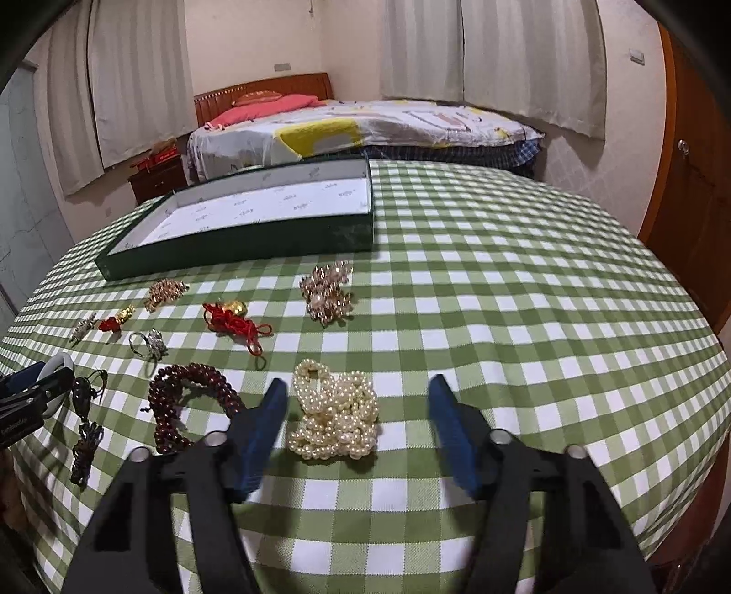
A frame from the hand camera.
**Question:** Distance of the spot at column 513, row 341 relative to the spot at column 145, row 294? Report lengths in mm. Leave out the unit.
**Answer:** 305

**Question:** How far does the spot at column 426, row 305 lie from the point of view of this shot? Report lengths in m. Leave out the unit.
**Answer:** 0.177

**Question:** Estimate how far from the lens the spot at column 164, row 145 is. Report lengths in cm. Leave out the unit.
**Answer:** 150.3

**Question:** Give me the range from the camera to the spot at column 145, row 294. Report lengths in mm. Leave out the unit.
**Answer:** 214

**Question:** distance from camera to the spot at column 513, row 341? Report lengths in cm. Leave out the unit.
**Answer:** 14.9

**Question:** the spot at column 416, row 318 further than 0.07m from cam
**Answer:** Yes

